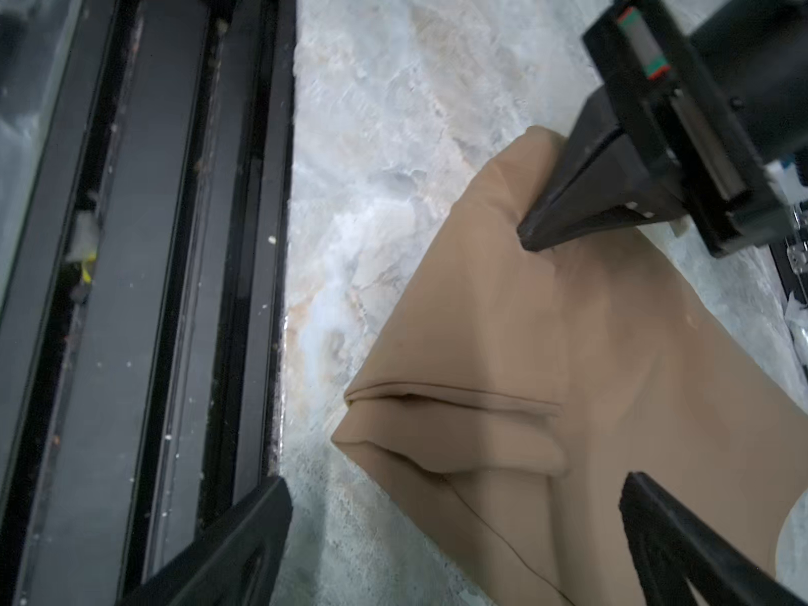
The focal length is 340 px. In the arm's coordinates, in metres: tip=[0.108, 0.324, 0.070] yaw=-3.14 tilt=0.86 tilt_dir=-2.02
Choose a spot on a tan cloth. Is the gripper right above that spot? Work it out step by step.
Tan cloth: at (555, 371)
Where the gripper would land: (381, 463)
Gap right in the image: about 0.085 m
Gap up in the image: about 0.040 m
Image right, in the arm's axes = (cos(yaw), sin(yaw)) = (cos(-3.14), sin(-3.14)) = (-1.000, -0.002)
Image up, in the arm's axes = (-sin(yaw), cos(yaw)) = (0.002, -1.000)
Move = gap right * image right + gap up * image up = 0.085 * (-1.000, -0.002) + 0.040 * (0.002, -1.000) = (-0.085, -0.040) m
Goal = tip + move = (0.108, 0.324) + (-0.085, -0.040) = (0.023, 0.284) m
Distance to move = sqrt((-0.085)^2 + (-0.040)^2) = 0.094 m
Lined up (within 0.02 m)? 0.094 >= 0.02, so no
